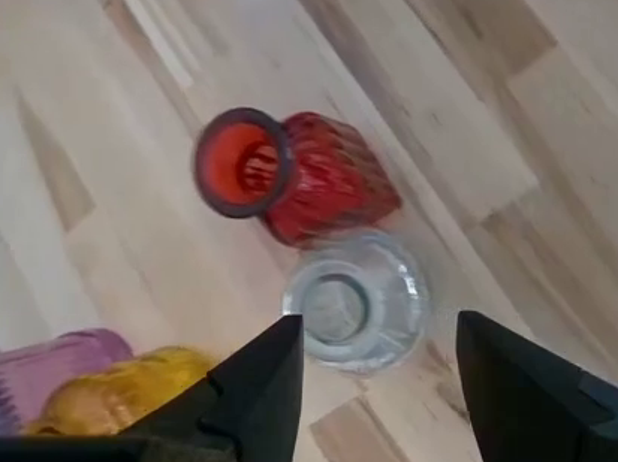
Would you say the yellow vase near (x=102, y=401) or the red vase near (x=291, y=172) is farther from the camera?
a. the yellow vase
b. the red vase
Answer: a
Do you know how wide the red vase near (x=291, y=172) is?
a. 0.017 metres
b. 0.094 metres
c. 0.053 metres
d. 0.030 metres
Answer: c
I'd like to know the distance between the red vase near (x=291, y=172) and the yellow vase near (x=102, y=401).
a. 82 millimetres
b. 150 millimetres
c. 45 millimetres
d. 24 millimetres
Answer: b
